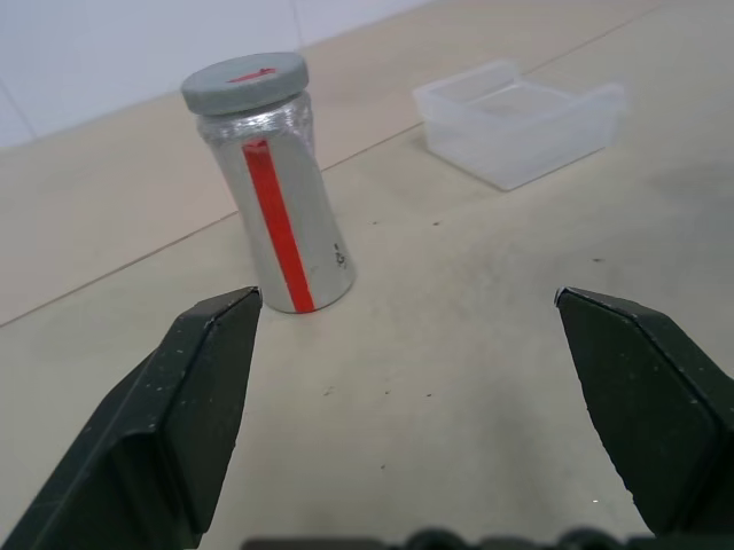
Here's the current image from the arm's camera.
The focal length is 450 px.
Measure how far the spot at pixel (36, 102) and the spot at pixel (459, 136) are from each other.
A. 106.0 cm
B. 52.8 cm
B
Work out how far the spot at pixel (516, 238) is from the camera's viewpoint.
A. 8.7 cm
B. 37.8 cm
C. 14.2 cm
D. 23.2 cm
D
How far away does the spot at pixel (309, 340) sit from the point where this was shot?
A. 7.8 cm
B. 12.5 cm
C. 31.4 cm
D. 19.8 cm
D
Distance of the spot at pixel (516, 238) relative to the spot at pixel (41, 295)?
A. 12.5 cm
B. 57.5 cm
C. 26.9 cm
C
Give me the range from the camera to the spot at pixel (329, 378).
A. 17.8 cm
B. 9.6 cm
A
From the camera, how far is the spot at pixel (41, 295)?
A. 25.9 cm
B. 50.3 cm
A
which one is more distant the spot at pixel (459, 136) or the spot at pixel (36, 102)
A. the spot at pixel (36, 102)
B. the spot at pixel (459, 136)
A
Distance of the spot at pixel (491, 140) relative to the spot at pixel (329, 378)?
A. 17.7 cm
B. 10.3 cm
A
